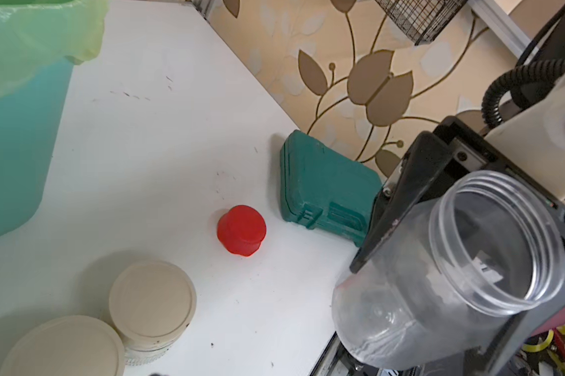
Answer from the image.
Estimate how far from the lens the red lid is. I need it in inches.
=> About 19.2 inches.
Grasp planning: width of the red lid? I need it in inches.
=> About 2.7 inches.
